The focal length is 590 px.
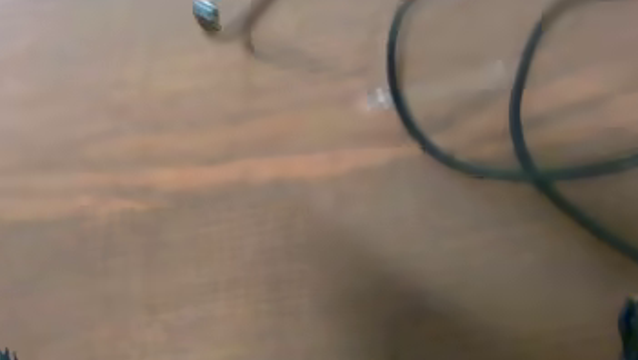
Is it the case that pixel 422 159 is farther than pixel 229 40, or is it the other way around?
pixel 229 40

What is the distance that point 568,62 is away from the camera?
29.3cm

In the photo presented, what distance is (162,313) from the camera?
0.256 metres

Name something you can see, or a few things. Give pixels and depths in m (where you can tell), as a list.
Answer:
- black cables (398,57)
- counter (91,184): 0.310 m

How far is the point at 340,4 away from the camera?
356mm

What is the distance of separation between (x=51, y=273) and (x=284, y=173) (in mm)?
122

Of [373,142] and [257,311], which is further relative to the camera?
[373,142]

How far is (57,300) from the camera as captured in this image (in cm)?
27.1

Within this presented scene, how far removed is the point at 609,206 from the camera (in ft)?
0.797

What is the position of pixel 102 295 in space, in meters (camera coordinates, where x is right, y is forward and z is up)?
(-0.099, 0.267, -0.053)

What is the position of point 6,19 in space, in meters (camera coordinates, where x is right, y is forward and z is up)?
(-0.230, 0.426, 0.119)

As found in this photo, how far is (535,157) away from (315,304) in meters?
0.117

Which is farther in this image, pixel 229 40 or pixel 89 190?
pixel 229 40

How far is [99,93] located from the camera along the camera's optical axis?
35.3 cm

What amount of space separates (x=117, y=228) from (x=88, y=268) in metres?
0.024

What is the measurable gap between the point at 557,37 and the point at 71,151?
26.8 centimetres

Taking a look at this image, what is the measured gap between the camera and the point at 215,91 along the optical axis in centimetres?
33.3

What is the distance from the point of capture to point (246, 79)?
13.16 inches
